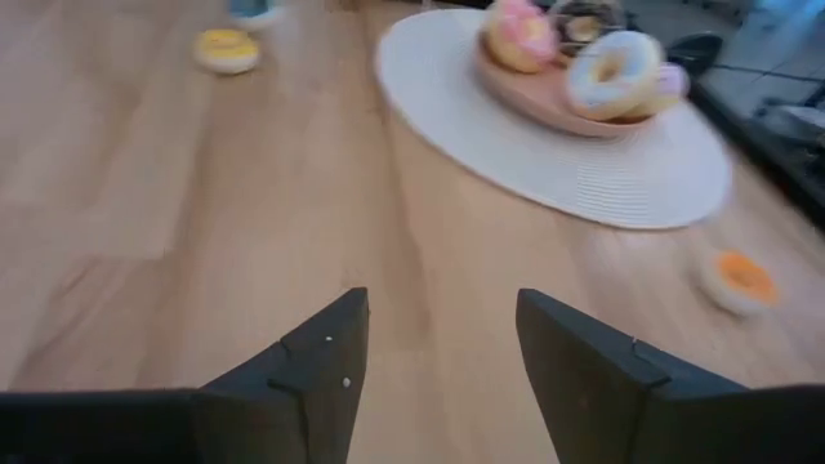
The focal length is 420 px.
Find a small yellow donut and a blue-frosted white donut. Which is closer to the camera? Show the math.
Small yellow donut: at (227, 52), depth ~ 33.3 cm
Blue-frosted white donut: at (614, 68), depth ~ 36.9 cm
Depths: 33.3 < 36.9
Closer: small yellow donut
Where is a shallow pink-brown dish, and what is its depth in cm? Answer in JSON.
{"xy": [534, 92], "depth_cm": 39.8}
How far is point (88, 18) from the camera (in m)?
0.351
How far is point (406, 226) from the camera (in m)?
0.274
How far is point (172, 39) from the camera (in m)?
0.357
